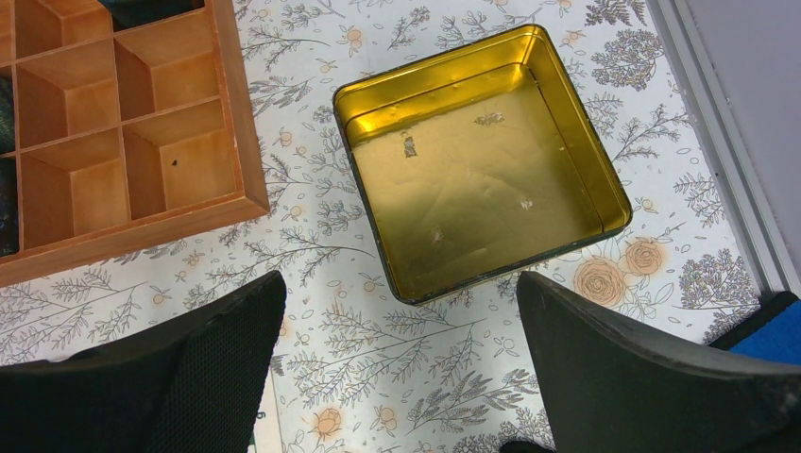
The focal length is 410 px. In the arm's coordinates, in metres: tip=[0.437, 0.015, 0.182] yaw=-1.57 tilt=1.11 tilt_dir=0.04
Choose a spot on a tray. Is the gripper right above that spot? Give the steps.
Tray: pixel (140, 175)
Going straight down, the gripper lands at: (417, 303)
Gap right in the image ≈ -0.221 m
Gap up in the image ≈ 0.102 m
Image right, in the arm's axes = (cos(yaw), sin(yaw)) = (cos(-1.57), sin(-1.57)) = (0.001, -1.000)
Image up, in the arm's axes = (-sin(yaw), cos(yaw)) = (1.000, 0.001)
Move = gap right × image right + gap up × image up = -0.221 × (0.001, -1.000) + 0.102 × (1.000, 0.001) = (0.102, 0.221) m
Goal = tip + move = (0.437, 0.015) + (0.102, 0.221) = (0.539, 0.236) m
Distance to move = √(0.102² + 0.221²) = 0.243 m
Lined up (within 0.02 m)? 0.243 ≥ 0.02, so no
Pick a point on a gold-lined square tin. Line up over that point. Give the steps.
Gold-lined square tin: pixel (487, 181)
Going straight down, the gripper lands at: (417, 303)
Gap right in the image ≈ 0.056 m
Gap up in the image ≈ 0.100 m
Image right, in the arm's axes = (cos(yaw), sin(yaw)) = (cos(-1.57), sin(-1.57)) = (0.001, -1.000)
Image up, in the arm's axes = (-sin(yaw), cos(yaw)) = (1.000, 0.001)
Move = gap right × image right + gap up × image up = 0.056 × (0.001, -1.000) + 0.100 × (1.000, 0.001) = (0.100, -0.056) m
Goal = tip + move = (0.437, 0.015) + (0.100, -0.056) = (0.537, -0.041) m
Distance to move = √(0.100² + (-0.056)²) = 0.115 m
Lined up to begin with (within 0.02 m)? 0.115 ≥ 0.02, so no
